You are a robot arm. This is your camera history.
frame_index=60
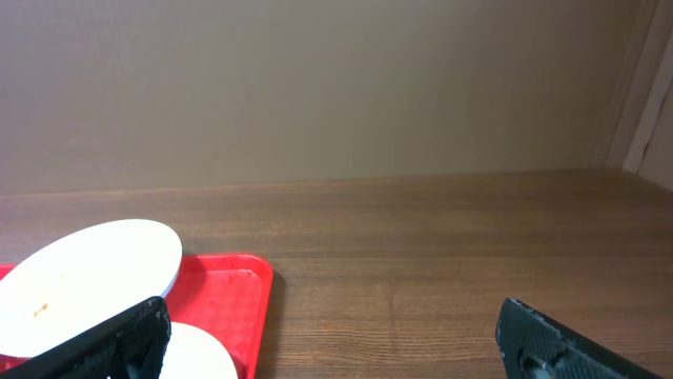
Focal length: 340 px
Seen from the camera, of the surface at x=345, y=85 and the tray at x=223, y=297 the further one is the surface at x=345, y=85.
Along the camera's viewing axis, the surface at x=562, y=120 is 23.5 inches out.
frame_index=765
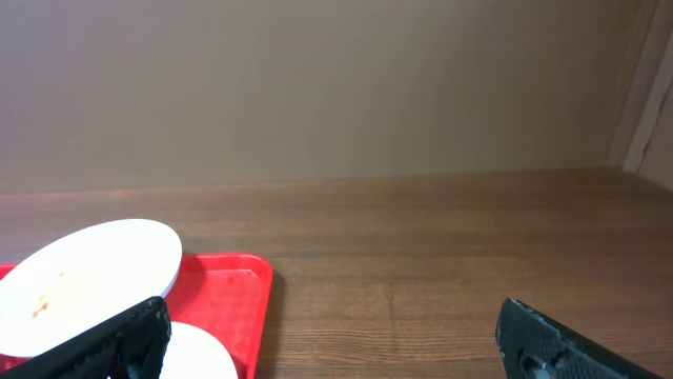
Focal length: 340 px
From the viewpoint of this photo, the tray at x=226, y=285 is 14.7 inches away.
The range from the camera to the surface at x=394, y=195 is 22.4 inches.
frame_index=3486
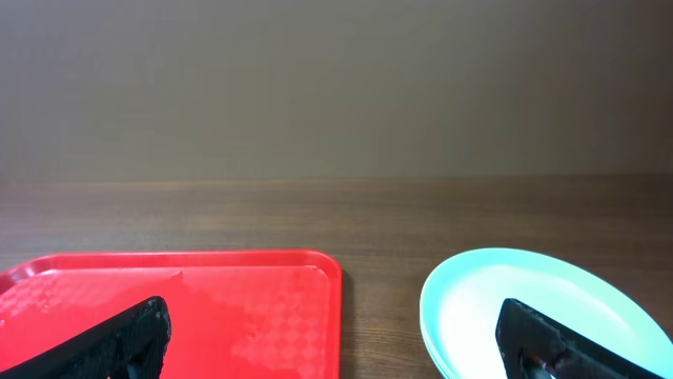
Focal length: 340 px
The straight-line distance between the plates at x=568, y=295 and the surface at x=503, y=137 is 12.7 inches.
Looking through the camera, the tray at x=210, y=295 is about 14.5 inches away.
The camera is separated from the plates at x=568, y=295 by 12.6 inches.
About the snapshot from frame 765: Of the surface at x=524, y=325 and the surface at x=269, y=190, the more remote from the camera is the surface at x=269, y=190.
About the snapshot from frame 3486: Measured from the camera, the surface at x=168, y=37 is 21.8 inches away.
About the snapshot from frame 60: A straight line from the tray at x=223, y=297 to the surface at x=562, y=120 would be 24.3 inches long.
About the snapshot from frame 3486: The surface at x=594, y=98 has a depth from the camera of 21.0 inches.
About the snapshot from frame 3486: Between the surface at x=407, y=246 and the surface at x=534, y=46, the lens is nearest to the surface at x=407, y=246.
